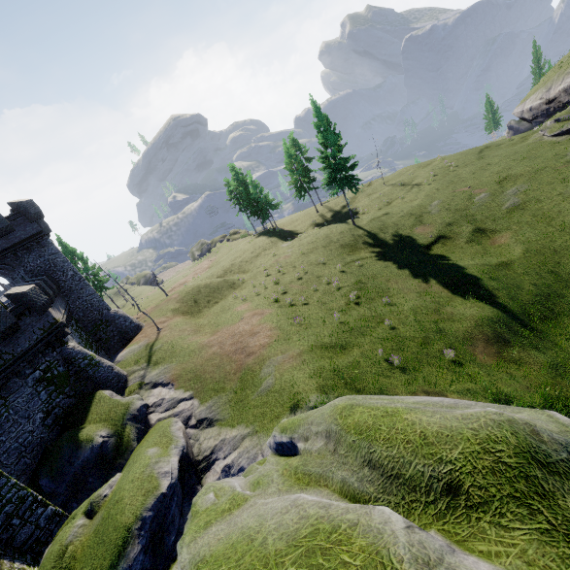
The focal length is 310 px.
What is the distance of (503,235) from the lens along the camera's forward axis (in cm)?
2799

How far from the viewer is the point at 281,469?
15.1ft

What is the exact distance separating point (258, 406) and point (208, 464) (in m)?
4.14

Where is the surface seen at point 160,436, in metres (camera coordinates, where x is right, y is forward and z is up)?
(-6.97, 17.45, -8.53)

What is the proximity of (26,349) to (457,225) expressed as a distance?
37.8 meters

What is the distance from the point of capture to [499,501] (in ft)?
6.37

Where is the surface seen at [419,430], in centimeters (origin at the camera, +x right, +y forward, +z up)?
(115, 261, -124)

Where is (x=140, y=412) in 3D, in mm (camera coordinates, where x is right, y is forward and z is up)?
(-9602, 20702, -8480)

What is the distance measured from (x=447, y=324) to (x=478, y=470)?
21089mm

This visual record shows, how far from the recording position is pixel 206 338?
2686 centimetres

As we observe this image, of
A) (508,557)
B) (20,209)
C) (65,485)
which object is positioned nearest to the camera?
(508,557)

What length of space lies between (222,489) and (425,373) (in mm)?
14909

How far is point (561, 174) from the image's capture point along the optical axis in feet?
95.3

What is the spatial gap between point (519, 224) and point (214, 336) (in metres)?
28.9

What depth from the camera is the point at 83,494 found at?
1828 cm

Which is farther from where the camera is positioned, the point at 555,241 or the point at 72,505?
the point at 555,241

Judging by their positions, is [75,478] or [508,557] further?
[75,478]

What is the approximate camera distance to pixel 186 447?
17.5 meters

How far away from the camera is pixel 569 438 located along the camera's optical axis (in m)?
2.19

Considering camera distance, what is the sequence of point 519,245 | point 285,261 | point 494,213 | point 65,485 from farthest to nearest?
point 285,261
point 494,213
point 519,245
point 65,485

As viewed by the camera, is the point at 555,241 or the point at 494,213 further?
the point at 494,213

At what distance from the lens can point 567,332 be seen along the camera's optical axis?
742 inches

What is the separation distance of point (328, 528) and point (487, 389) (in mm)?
16928
